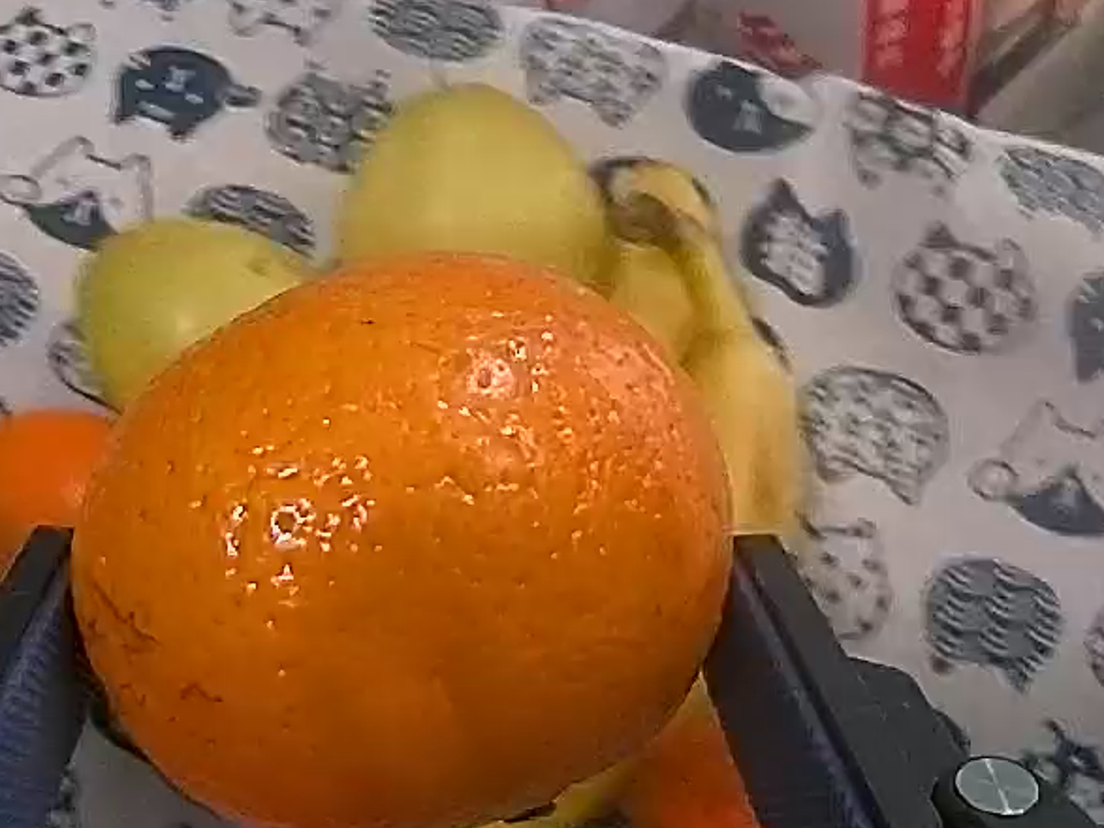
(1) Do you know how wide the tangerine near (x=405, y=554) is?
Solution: 59 millimeters.
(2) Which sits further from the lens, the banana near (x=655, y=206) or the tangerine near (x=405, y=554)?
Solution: The banana.
